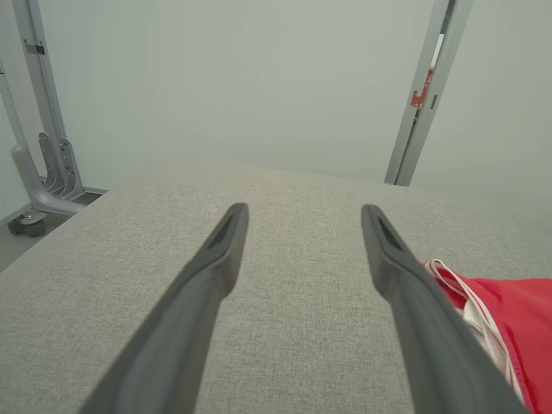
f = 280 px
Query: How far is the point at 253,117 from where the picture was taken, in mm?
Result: 772
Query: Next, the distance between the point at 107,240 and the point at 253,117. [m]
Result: 0.55
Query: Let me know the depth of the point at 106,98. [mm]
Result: 806
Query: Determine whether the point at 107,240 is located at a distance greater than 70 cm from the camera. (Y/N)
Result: N
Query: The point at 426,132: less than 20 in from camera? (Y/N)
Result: N
